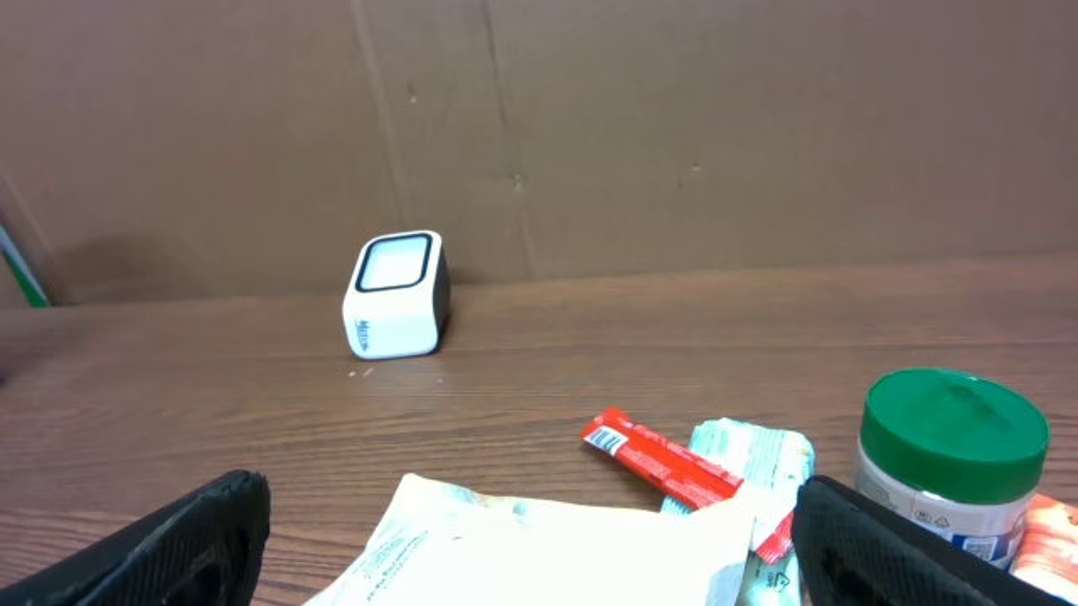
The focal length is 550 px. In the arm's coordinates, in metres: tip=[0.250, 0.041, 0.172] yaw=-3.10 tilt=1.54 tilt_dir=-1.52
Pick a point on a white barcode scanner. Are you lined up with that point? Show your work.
White barcode scanner: at (394, 310)
Where the gripper would land, going straight down: below the image
Offset right in the image: about -0.156 m
Offset up in the image: about 0.385 m
Image right, in the arm's axes = (cos(yaw), sin(yaw)) = (cos(-3.10), sin(-3.10)) = (-0.999, -0.042)
Image up, in the arm's axes = (-sin(yaw), cos(yaw)) = (0.042, -0.999)
Move = offset right * image right + offset up * image up = -0.156 * (-0.999, -0.042) + 0.385 * (0.042, -0.999) = (0.172, -0.378) m
New position = tip + move = (0.250, 0.041) + (0.172, -0.378) = (0.422, -0.337) m
Length of the move = sqrt(0.172^2 + (-0.378)^2) = 0.415 m
Lined up (within 0.02 m)? 0.415 >= 0.02, so no
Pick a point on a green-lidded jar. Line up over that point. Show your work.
Green-lidded jar: at (952, 445)
Where the gripper would land, going straight down: below the image
Offset right in the image: about 0.149 m
Offset up in the image: about 0.094 m
Image right, in the arm's axes = (cos(yaw), sin(yaw)) = (cos(-3.10), sin(-3.10)) = (-0.999, -0.042)
Image up, in the arm's axes = (-sin(yaw), cos(yaw)) = (0.042, -0.999)
Move = offset right * image right + offset up * image up = 0.149 * (-0.999, -0.042) + 0.094 * (0.042, -0.999) = (-0.145, -0.100) m
New position = tip + move = (0.250, 0.041) + (-0.145, -0.100) = (0.105, -0.059) m
Length of the move = sqrt((-0.145)^2 + (-0.100)^2) = 0.176 m
Lined up before moving (within 0.02 m)? 0.176 >= 0.02, so no
